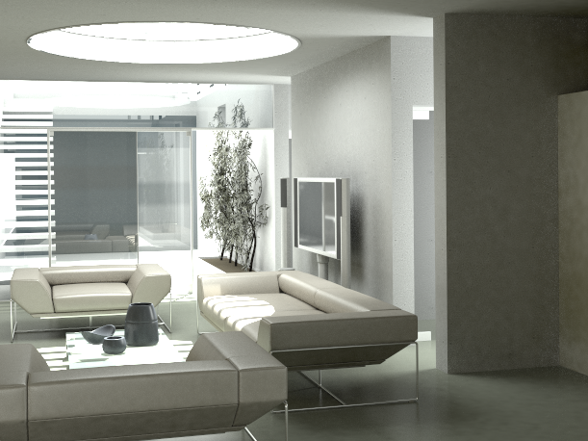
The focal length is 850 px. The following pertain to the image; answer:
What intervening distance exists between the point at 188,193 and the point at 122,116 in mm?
1275

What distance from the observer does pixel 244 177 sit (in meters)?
11.7

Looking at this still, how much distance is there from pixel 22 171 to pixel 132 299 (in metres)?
3.19

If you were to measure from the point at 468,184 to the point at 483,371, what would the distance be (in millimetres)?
1424

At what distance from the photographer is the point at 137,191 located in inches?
421

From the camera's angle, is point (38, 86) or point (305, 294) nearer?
point (305, 294)

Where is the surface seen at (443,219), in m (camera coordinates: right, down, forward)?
(1.12, -0.01, 6.48)

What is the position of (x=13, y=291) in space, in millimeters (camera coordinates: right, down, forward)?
(-2557, 645, 7759)

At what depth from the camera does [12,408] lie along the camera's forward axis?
152 inches

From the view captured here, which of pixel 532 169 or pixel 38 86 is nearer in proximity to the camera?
pixel 532 169

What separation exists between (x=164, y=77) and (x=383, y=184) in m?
3.84

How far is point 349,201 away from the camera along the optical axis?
769 centimetres

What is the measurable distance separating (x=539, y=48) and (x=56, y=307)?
15.7 feet

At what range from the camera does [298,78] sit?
10048 mm

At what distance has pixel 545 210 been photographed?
666 cm

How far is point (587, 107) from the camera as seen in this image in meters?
6.29

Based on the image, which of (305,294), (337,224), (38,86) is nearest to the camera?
(305,294)

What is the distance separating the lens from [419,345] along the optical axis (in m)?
7.57

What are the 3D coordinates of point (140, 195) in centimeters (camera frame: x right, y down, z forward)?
(-194, -31, 1072)

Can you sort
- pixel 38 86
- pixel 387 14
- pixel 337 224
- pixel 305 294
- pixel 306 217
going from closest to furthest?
pixel 387 14 → pixel 305 294 → pixel 337 224 → pixel 306 217 → pixel 38 86

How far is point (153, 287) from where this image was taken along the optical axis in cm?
811

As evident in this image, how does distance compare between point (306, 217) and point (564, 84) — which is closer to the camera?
point (564, 84)

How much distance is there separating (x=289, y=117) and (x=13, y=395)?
782 cm
